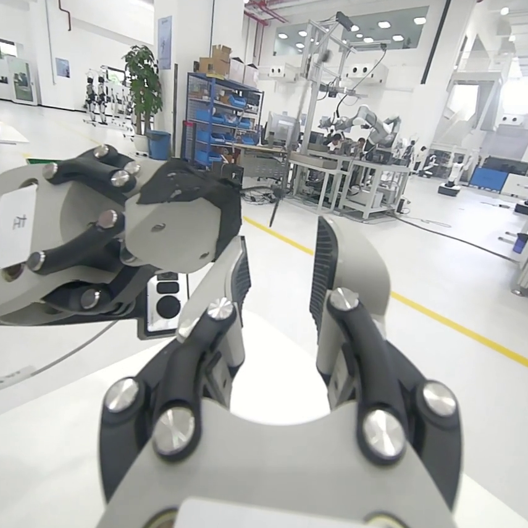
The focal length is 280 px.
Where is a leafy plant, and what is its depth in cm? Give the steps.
Pixel: (141, 62)
Endpoints: (130, 91), (161, 86)
Apparent span = sqrt((161 - 130)^2 + (91 - 86)^2) = 31 px
True span: about 56.4 cm
Distance from the camera = focal length * true span / apparent span = 280 * 56.4 / 31 = 509.4 cm
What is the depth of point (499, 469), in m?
1.041
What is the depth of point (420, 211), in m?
4.934
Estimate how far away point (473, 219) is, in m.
5.064
